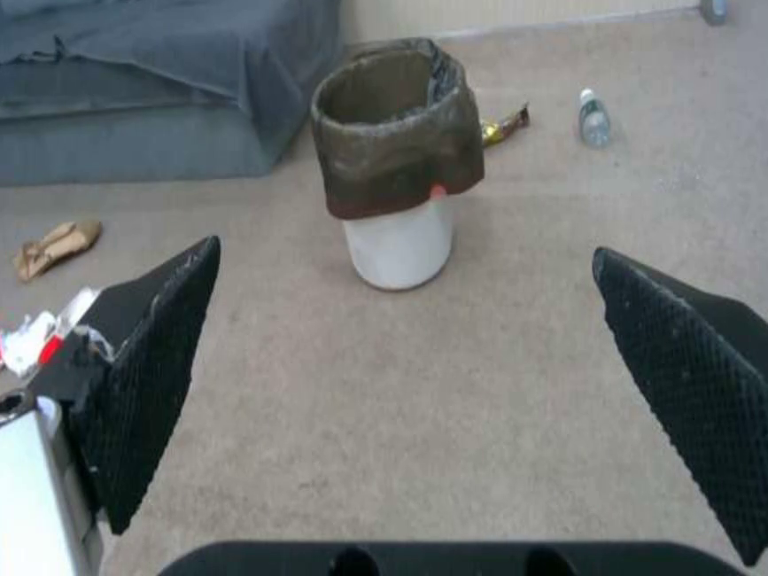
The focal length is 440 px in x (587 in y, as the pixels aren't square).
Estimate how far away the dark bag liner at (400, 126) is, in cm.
69.1
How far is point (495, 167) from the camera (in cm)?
97.9
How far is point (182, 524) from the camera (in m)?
0.584
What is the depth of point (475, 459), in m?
0.569
